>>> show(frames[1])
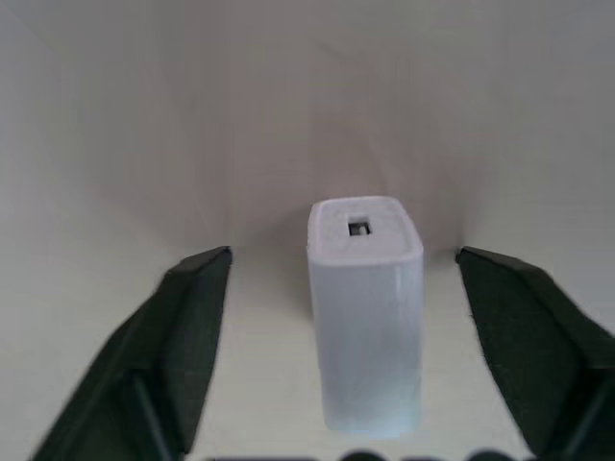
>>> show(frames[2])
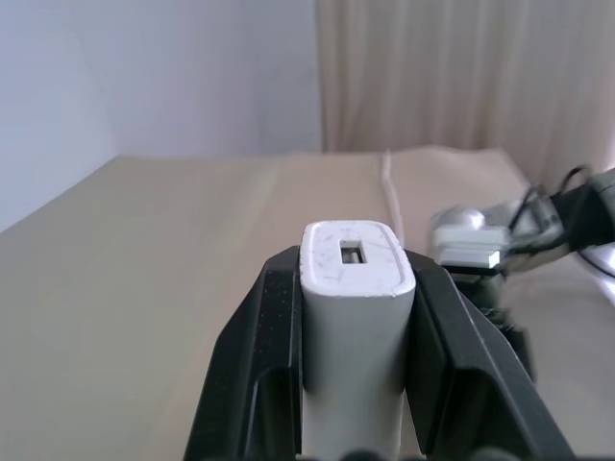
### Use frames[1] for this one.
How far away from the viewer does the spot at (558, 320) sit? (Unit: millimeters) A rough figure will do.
around 65 mm

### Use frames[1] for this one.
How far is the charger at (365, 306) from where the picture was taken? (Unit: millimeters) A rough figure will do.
around 83 mm

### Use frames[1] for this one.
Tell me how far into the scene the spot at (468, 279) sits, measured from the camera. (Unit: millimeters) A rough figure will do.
around 97 mm

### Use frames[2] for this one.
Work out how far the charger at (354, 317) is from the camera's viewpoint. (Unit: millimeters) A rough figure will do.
around 67 mm

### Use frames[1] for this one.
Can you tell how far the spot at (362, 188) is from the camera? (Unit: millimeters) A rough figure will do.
around 104 mm

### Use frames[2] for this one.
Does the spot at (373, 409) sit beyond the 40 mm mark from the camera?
yes

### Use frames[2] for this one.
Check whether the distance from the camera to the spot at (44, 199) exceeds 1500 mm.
no

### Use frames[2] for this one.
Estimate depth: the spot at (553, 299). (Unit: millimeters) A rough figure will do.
around 371 mm

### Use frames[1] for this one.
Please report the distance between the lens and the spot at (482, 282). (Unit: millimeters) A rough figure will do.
around 91 mm

